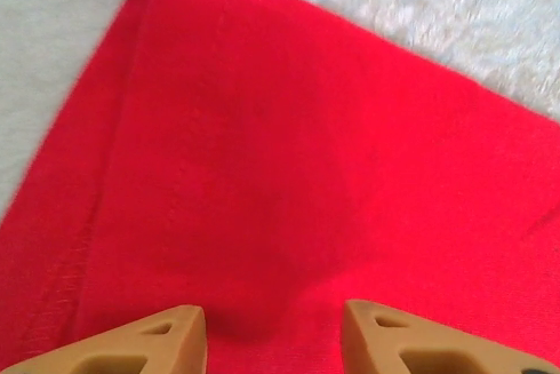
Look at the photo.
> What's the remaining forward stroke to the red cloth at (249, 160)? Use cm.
approximately 2.0 centimeters
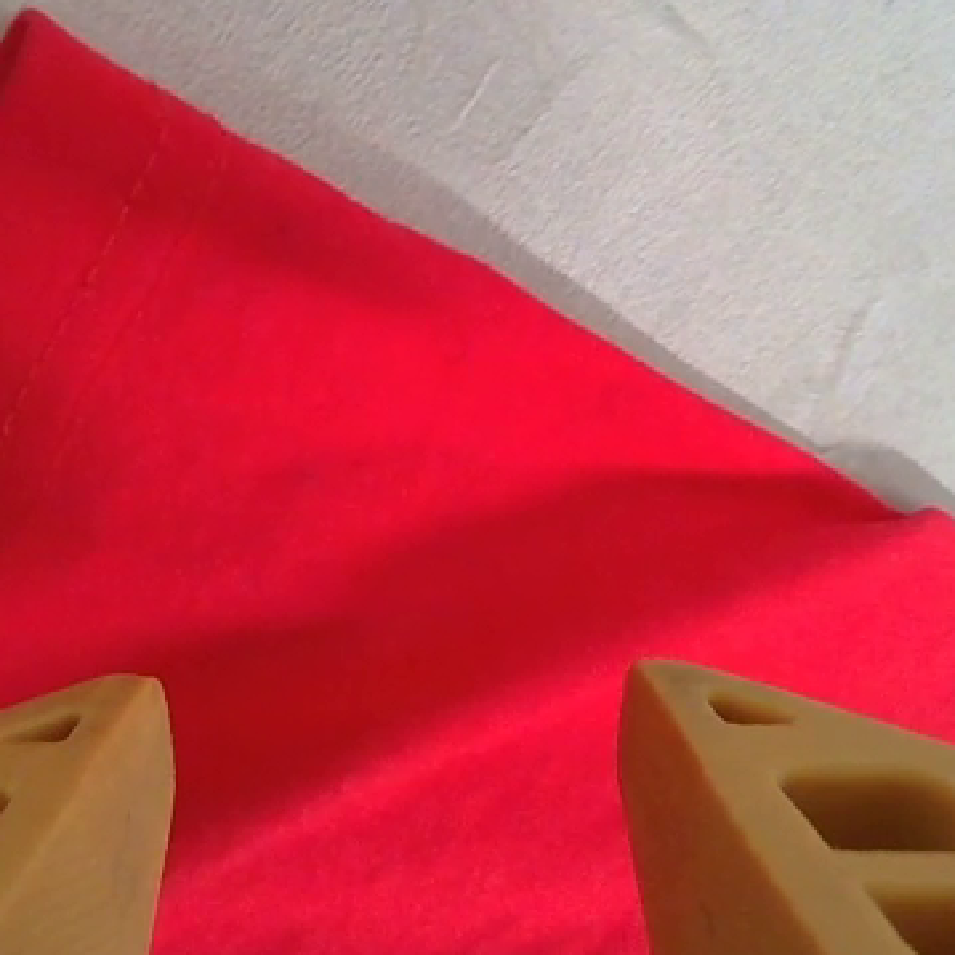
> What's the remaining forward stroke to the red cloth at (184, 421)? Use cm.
approximately 2.7 centimeters
